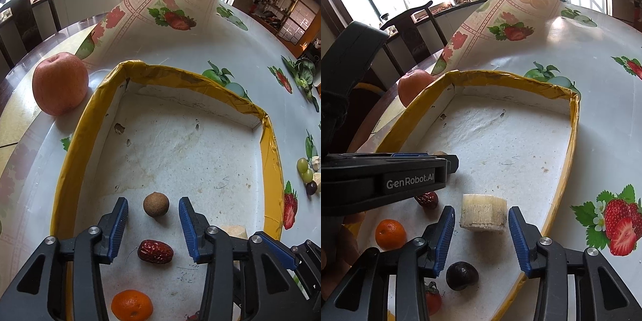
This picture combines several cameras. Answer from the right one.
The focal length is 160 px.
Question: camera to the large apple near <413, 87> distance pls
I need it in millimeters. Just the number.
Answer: 231

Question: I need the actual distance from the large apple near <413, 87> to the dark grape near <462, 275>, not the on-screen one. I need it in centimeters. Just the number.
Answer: 26.0

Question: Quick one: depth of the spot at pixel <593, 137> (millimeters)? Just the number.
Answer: 156

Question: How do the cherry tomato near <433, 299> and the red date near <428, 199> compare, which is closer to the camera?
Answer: cherry tomato

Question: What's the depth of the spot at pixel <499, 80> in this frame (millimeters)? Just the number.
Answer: 195

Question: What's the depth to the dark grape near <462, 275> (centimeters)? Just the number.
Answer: 10.5

